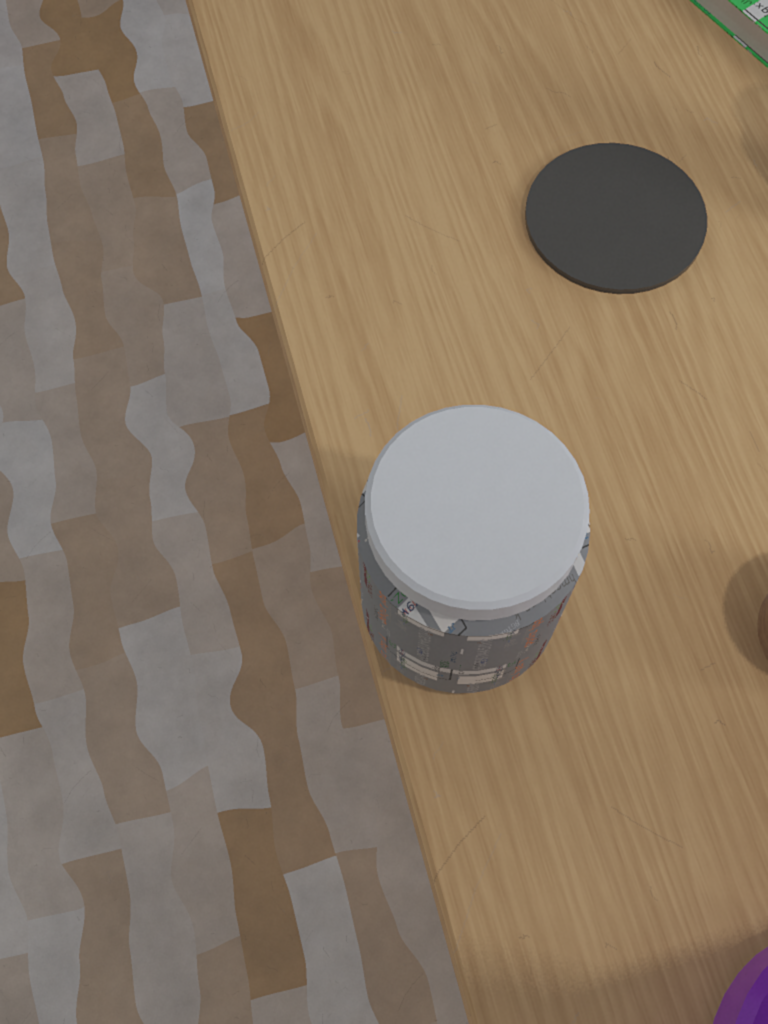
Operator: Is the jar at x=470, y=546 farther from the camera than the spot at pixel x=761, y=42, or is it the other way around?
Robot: the spot at pixel x=761, y=42
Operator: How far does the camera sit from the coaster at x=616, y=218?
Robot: ~52.9 cm
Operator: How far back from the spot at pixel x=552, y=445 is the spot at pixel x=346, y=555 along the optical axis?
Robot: ~9.5 cm
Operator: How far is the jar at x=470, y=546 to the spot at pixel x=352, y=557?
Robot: ~11.7 cm
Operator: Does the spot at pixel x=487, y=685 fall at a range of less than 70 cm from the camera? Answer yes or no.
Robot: yes
